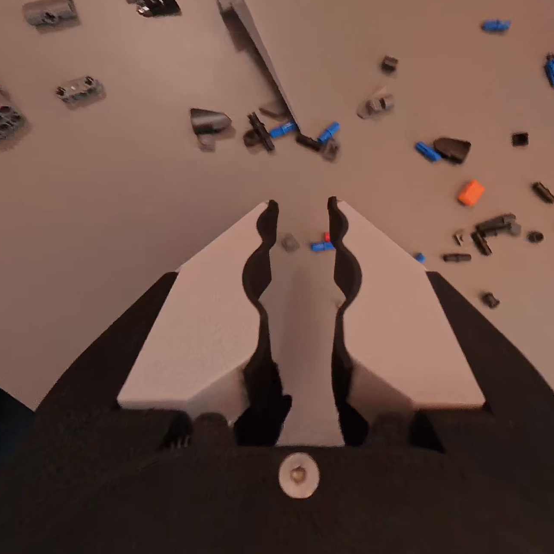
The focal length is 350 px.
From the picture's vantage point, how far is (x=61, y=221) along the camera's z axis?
0.206 metres

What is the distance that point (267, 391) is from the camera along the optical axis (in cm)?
22.0

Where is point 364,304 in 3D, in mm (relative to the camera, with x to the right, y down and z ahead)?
(22, 6, 83)

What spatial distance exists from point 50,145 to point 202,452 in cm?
21.1

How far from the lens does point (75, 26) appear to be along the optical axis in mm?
190

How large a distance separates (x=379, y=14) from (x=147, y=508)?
248mm

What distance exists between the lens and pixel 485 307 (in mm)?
214

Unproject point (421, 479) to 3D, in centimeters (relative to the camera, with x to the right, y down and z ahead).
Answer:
(2.1, 2.8, 5.1)

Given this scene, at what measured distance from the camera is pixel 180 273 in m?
0.096

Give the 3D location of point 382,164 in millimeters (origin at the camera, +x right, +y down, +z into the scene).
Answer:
(66, -71, 201)

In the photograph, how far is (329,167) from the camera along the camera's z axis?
0.661ft

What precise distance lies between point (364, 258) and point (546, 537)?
0.065m

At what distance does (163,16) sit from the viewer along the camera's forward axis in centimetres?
18.9

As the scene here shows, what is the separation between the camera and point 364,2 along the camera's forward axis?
187 millimetres

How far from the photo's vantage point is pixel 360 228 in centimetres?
10.9
